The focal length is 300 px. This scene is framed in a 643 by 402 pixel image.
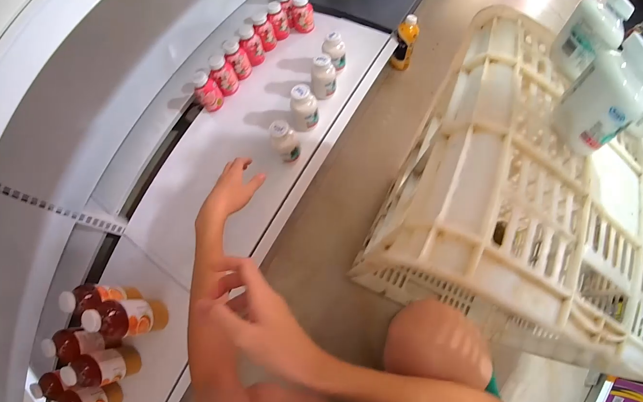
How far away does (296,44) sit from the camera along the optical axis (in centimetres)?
80.0

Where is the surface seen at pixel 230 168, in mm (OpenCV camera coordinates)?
(-160, -58, 505)

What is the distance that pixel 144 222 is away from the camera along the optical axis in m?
0.656

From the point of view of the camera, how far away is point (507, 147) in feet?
0.617

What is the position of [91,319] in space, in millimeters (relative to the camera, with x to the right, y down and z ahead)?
(-396, 202, 368)

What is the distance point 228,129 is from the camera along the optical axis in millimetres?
717

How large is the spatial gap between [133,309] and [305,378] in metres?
0.447

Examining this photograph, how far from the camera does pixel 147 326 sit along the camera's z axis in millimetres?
502

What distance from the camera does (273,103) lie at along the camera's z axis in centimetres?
71.7

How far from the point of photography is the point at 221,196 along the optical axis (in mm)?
444

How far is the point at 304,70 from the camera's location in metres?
0.731

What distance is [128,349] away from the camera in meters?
0.533

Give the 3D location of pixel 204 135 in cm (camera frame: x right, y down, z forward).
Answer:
(-30.4, -17.4, 72.2)

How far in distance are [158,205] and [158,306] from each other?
25.6 centimetres

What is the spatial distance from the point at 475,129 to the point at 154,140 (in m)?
0.797

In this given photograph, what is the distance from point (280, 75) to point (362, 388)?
741 millimetres

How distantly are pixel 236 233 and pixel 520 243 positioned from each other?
1.883ft
